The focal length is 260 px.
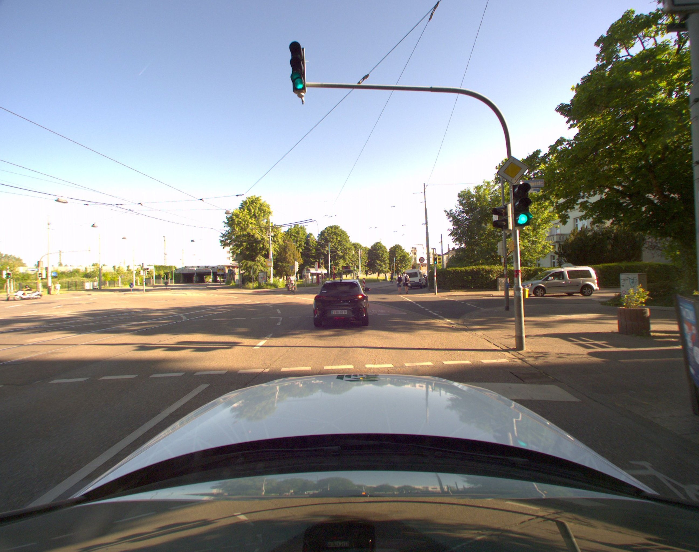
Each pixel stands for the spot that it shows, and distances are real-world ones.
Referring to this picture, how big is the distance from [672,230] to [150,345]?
1620cm

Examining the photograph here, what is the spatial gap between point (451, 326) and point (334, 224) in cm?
5615

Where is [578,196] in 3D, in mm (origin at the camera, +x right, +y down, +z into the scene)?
(9903, -3399, 11551)

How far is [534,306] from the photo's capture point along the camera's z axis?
11785mm

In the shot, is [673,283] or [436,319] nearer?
[436,319]

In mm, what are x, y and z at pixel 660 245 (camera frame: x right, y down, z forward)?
(12683, -1202, 10827)

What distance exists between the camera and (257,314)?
11.0 m

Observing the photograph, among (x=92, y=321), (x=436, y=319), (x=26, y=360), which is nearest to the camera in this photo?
(x=26, y=360)

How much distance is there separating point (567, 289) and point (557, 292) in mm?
2729

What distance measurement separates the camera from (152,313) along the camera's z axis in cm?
1255

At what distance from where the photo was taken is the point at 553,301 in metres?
13.8

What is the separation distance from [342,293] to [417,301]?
8.23 meters

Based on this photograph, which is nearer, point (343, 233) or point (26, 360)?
point (26, 360)

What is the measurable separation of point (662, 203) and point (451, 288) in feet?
43.2

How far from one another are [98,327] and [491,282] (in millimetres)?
23354

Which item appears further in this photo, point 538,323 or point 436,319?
point 436,319

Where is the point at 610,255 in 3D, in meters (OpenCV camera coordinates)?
(24.99, -1.81, 25.52)

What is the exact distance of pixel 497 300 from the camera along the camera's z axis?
1438cm

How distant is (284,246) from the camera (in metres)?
48.2

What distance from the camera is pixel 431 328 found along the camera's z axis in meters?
7.33

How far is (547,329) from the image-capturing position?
6.80m

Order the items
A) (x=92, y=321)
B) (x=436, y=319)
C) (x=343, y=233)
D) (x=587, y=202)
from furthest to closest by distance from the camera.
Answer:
(x=343, y=233), (x=587, y=202), (x=92, y=321), (x=436, y=319)

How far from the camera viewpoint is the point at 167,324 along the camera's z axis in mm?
8945
